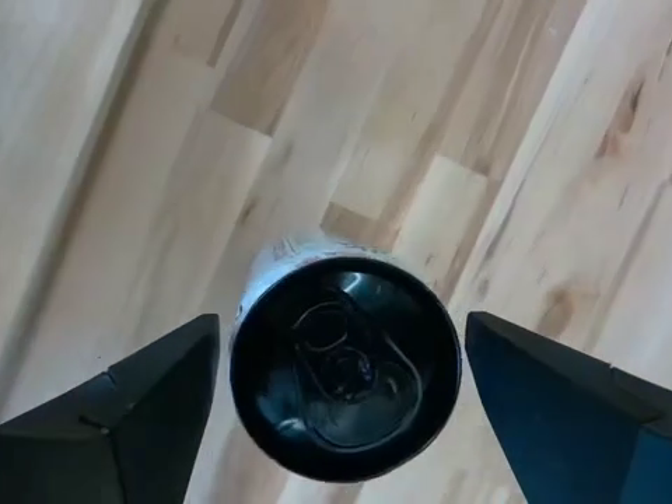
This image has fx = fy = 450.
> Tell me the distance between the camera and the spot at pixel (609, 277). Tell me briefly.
Looks like 283mm.
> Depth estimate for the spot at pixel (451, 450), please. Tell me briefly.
That's 278mm.
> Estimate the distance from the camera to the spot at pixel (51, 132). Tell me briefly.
It's 192mm away.
